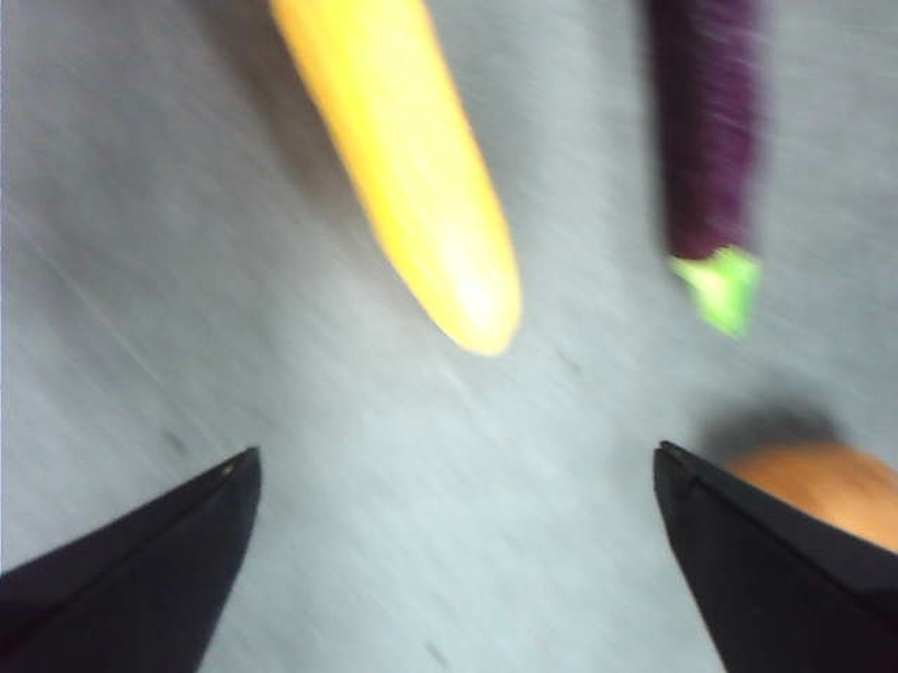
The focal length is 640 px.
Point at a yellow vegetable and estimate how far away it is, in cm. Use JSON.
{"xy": [366, 55], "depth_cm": 18.9}
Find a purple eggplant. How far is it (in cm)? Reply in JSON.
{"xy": [706, 41], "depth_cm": 23.4}
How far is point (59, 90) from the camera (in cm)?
19.3
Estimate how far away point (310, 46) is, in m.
0.19
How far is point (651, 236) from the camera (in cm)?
26.7
